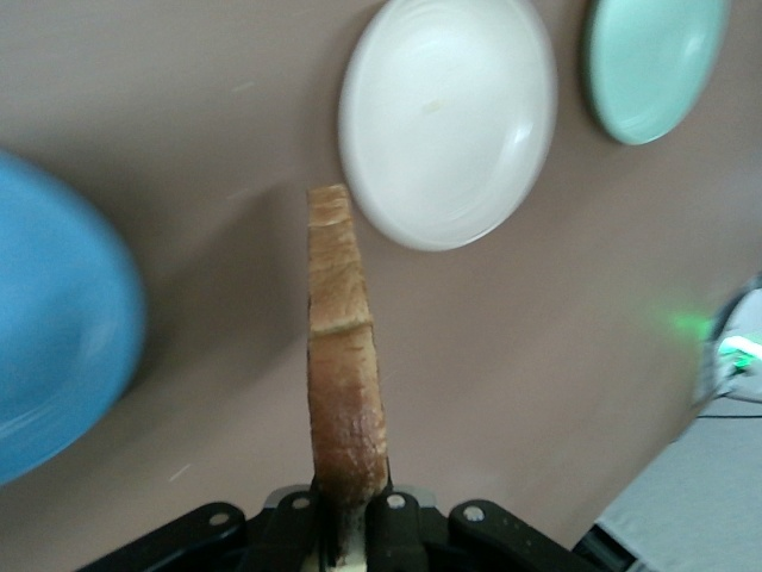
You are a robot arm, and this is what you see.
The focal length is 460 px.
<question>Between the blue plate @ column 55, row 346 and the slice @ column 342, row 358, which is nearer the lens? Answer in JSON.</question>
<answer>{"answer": "slice"}</answer>
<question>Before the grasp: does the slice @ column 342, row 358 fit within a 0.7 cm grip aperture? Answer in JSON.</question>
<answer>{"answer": false}</answer>
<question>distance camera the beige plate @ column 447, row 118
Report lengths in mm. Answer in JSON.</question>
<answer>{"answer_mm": 367}</answer>
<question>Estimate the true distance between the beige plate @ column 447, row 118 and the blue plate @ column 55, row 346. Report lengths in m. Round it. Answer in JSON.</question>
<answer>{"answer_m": 0.31}</answer>
